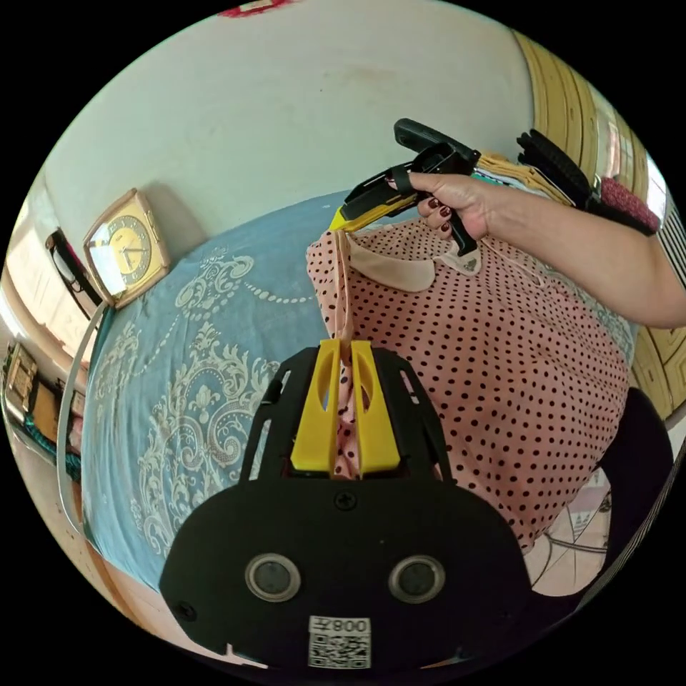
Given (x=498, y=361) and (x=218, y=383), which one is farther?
(x=218, y=383)

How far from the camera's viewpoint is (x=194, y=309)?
0.491 meters

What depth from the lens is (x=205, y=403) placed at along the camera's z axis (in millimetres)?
327

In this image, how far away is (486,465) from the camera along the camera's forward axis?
7.84 inches

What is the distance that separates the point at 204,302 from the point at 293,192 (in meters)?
0.680

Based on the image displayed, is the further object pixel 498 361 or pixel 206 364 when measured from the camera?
pixel 206 364

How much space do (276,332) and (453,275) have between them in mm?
405

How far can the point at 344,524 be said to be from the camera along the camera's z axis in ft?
0.135

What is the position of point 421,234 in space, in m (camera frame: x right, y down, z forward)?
(0.225, -0.340, 0.513)

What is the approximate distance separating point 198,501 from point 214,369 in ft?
0.865

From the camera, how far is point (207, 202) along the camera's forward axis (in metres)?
0.650

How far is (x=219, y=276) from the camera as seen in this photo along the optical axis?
1.829 feet

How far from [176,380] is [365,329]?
444 mm

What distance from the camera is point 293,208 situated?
759 mm

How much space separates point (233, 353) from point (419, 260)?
0.483 metres

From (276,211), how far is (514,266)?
975 mm

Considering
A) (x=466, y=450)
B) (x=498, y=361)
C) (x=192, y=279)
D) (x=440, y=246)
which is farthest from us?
(x=192, y=279)

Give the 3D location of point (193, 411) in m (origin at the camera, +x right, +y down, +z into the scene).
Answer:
(-0.303, 0.124, 0.320)

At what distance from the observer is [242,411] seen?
1.020 ft

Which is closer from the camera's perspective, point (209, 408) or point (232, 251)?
point (209, 408)

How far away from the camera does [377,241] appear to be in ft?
1.686

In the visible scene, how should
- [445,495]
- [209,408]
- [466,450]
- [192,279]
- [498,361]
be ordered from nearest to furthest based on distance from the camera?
[445,495]
[466,450]
[498,361]
[209,408]
[192,279]

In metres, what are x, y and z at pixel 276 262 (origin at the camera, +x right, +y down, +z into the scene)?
(-0.199, -0.253, 0.533)
